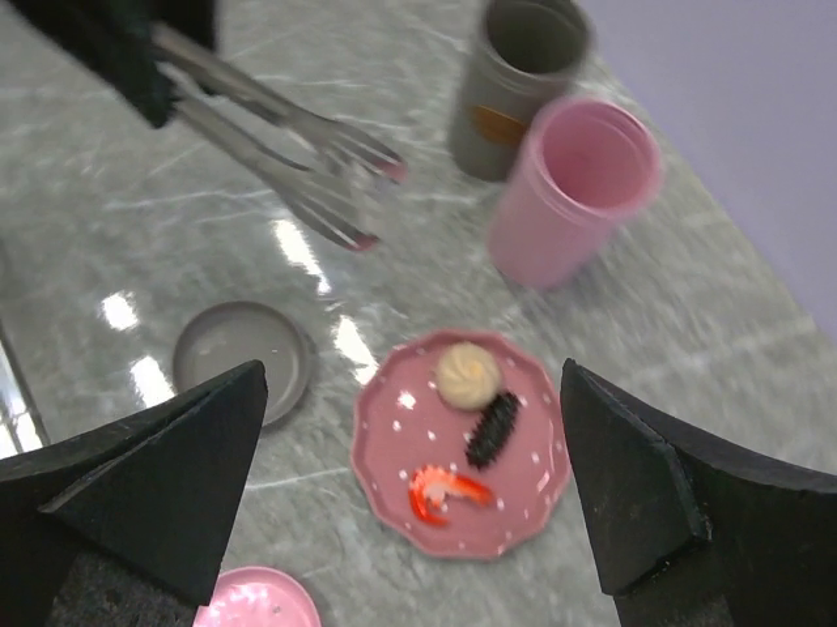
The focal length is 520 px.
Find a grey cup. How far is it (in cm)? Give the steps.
Position in the image: (530, 46)
Edges: (466, 68), (551, 99)
Apparent span = sqrt((551 - 466)**2 + (99 - 68)**2) = 90 px
Physical span ~ 8.1 cm
Depth = focal length * physical span / apparent span = 520 * 8.1 / 90 = 46.8 cm
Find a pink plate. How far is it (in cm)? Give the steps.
Position in the image: (408, 430)
Edges: (455, 556), (468, 330)
Apparent span = sqrt((468 - 455)**2 + (556 - 330)**2) = 226 px
Physical span ~ 19.2 cm
Depth = focal length * physical span / apparent span = 520 * 19.2 / 226 = 44.2 cm
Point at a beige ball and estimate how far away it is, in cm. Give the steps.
Position in the image: (468, 379)
Edges: (443, 353), (490, 400)
Apparent span = sqrt((490 - 443)**2 + (400 - 353)**2) = 66 px
Physical span ~ 5.8 cm
Depth = focal length * physical span / apparent span = 520 * 5.8 / 66 = 45.7 cm
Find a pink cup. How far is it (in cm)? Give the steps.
Position in the image: (589, 169)
Edges: (531, 284), (619, 108)
Apparent span = sqrt((619 - 531)**2 + (284 - 108)**2) = 197 px
Physical span ~ 17.7 cm
Depth = focal length * physical span / apparent span = 520 * 17.7 / 197 = 46.7 cm
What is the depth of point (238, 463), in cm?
13.0
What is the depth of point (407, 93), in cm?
58.2
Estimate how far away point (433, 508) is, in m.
0.435
